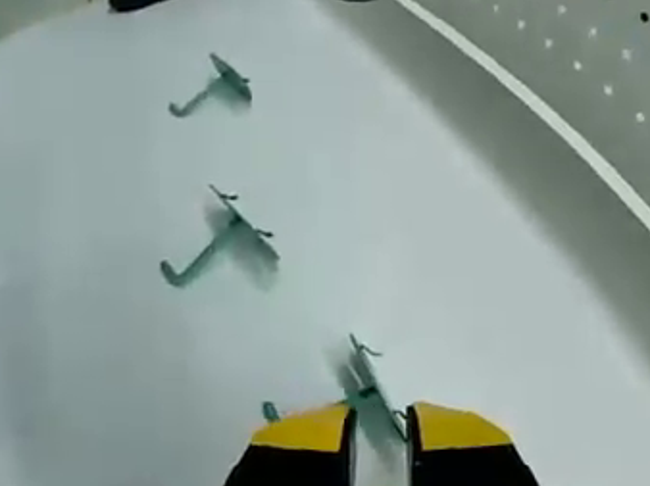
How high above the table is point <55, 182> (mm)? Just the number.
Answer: 0
